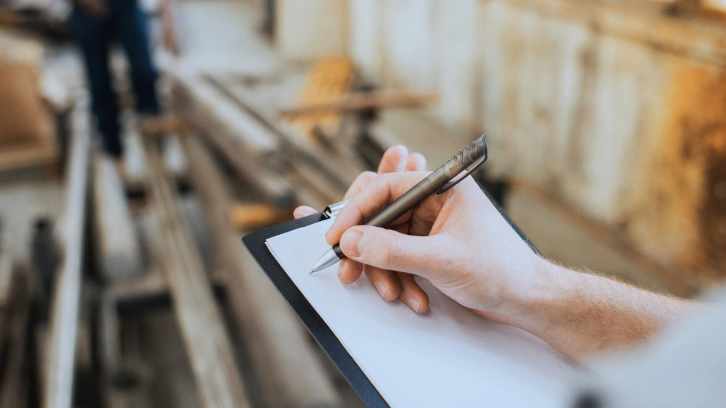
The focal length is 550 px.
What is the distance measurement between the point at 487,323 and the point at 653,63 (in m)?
2.81

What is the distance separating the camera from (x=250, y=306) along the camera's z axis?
2051 millimetres

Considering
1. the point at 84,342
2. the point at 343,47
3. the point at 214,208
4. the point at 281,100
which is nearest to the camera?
the point at 84,342

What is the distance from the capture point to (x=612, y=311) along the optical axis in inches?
30.7

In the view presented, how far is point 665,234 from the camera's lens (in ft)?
10.4

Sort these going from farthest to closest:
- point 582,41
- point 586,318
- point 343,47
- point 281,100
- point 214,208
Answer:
point 343,47, point 281,100, point 582,41, point 214,208, point 586,318

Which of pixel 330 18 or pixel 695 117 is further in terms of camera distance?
pixel 330 18

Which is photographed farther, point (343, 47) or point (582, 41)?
point (343, 47)

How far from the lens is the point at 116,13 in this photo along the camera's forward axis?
3.38 meters

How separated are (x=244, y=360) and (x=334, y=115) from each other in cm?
258

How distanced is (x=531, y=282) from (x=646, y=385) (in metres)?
0.50

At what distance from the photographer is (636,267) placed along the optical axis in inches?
129

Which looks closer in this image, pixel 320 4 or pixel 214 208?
pixel 214 208

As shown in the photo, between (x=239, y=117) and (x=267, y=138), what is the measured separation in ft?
1.06

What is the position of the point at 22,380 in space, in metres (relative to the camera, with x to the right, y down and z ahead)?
(-1.37, 0.71, 2.22)

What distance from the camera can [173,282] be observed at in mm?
2105

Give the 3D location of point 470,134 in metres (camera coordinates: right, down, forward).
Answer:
(0.95, -0.61, 4.89)

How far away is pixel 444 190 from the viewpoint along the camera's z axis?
802 millimetres

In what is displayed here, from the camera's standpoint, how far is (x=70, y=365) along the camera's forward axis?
64.6 inches

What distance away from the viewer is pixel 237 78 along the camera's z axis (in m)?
6.08

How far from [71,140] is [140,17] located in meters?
0.98

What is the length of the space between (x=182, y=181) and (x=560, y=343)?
298 cm

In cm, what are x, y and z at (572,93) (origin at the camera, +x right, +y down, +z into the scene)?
(138, -73, 366)
